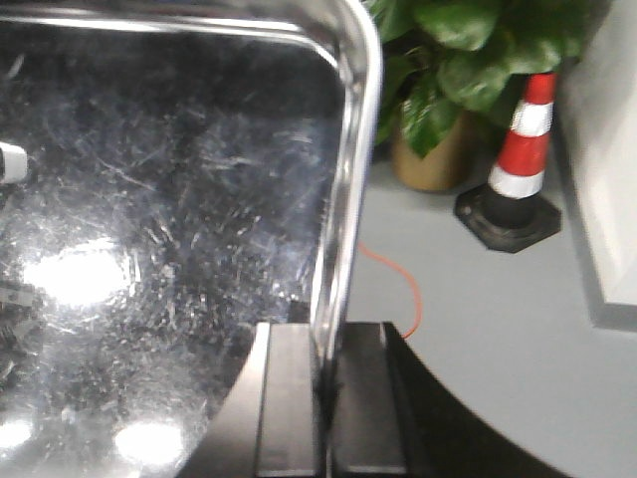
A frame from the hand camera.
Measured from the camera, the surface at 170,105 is 0.170 m away.
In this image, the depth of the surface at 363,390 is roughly 0.097 m.
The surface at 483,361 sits 1.186 m from the camera.
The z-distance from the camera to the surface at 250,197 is 0.164 m.
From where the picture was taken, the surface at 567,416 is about 1.101 m away.
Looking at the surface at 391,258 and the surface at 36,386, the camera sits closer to the surface at 36,386.
